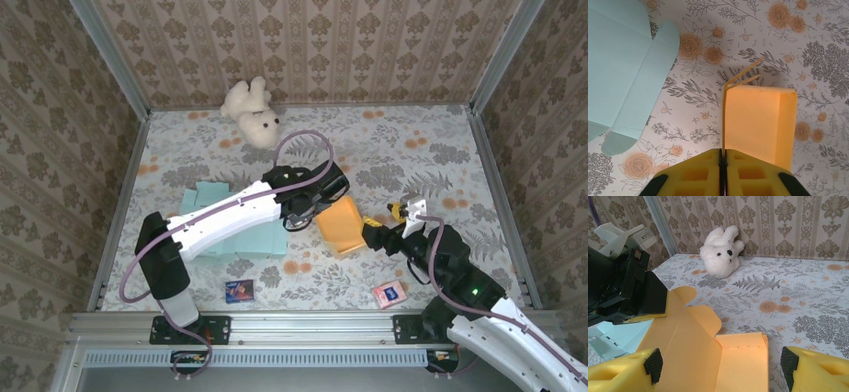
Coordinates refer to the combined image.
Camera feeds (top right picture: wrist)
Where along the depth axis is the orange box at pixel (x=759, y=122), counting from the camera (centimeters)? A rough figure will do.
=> Its depth is about 26 centimeters.
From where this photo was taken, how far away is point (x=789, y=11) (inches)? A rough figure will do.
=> The depth is 11 inches.
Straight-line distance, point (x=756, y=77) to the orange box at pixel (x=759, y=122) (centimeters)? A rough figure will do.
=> Estimated: 8 centimeters.
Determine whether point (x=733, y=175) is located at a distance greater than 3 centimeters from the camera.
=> Yes
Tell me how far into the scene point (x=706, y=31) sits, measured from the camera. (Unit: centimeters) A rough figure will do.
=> Approximately 25 centimeters.
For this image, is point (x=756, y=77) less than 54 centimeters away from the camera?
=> Yes
